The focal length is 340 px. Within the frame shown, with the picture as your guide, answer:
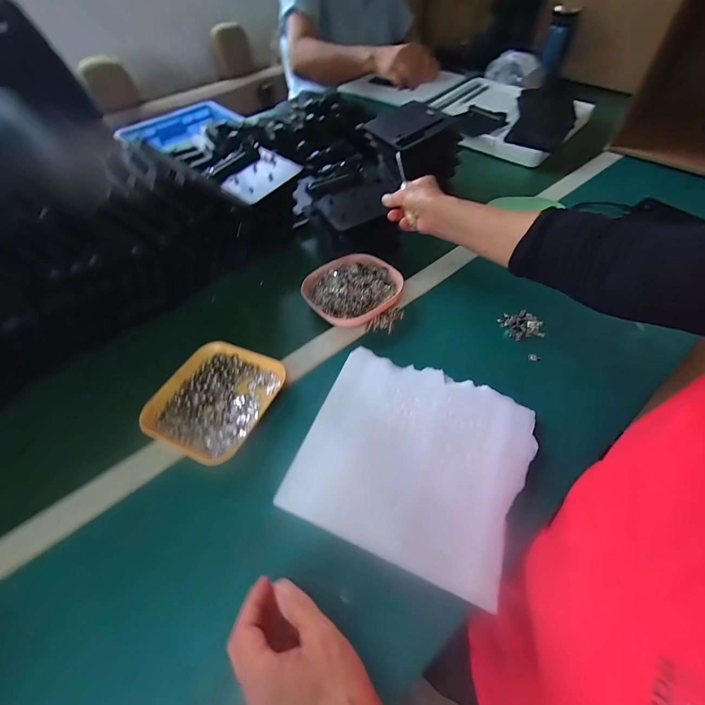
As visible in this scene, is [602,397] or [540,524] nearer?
[540,524]

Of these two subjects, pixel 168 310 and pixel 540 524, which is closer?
pixel 540 524

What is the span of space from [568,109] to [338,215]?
31.05 inches

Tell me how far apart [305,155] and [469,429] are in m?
0.654

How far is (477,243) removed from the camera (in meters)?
0.430

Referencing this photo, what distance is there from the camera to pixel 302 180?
69.2 centimetres

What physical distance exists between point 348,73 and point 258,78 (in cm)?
106.4

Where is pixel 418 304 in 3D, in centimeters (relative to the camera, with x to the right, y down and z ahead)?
(9.9, -7.3, 51.0)

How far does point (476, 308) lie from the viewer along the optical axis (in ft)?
1.661

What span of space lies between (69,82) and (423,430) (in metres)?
0.996

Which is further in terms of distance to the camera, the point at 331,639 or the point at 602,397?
the point at 602,397

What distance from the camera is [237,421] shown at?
0.407 metres

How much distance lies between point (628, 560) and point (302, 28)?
1.182 m

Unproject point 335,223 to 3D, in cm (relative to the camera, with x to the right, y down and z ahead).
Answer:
(-2.5, -19.6, 51.8)

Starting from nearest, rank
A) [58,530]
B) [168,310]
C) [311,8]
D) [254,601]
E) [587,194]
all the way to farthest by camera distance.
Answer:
1. [254,601]
2. [58,530]
3. [168,310]
4. [587,194]
5. [311,8]

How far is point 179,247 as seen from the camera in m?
0.487

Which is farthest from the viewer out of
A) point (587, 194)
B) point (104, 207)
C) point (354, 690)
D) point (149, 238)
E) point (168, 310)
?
point (587, 194)

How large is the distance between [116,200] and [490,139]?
0.743m

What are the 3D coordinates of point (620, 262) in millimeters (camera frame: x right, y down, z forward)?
(231, -78, 294)

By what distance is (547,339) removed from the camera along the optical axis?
0.471m

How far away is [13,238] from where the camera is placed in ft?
1.232

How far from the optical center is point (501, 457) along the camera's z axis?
36.8 cm

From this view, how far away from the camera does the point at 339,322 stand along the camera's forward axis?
474mm
